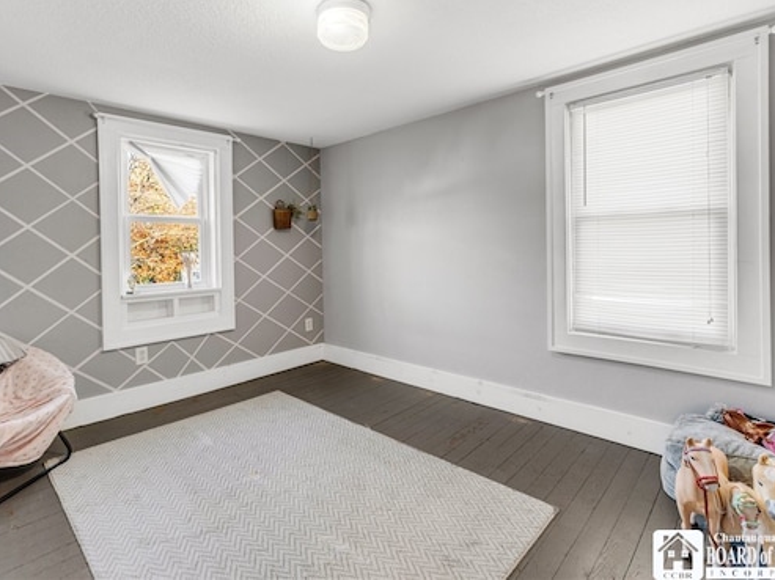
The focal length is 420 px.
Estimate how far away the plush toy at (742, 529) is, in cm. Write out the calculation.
Endpoints: (743, 483), (743, 563)
Physical span ≈ 28.0 cm
Apparent span = 563 - 483 = 80 px
Distance = focal length * physical span / apparent span = 420 * 28.0 / 80 = 147.0 cm
